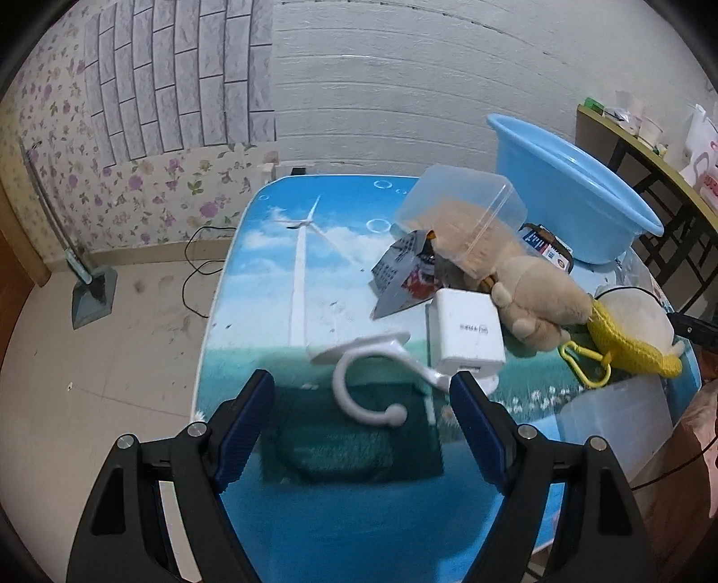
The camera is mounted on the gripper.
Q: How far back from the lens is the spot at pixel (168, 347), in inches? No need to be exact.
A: 28 in
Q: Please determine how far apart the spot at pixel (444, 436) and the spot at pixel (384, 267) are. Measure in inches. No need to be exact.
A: 4 in
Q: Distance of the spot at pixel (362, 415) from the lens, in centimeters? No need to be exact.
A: 12 cm
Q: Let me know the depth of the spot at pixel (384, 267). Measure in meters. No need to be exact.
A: 0.16 m
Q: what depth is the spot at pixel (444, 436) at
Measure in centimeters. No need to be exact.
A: 12 cm
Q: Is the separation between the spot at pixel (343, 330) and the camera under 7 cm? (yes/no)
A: no
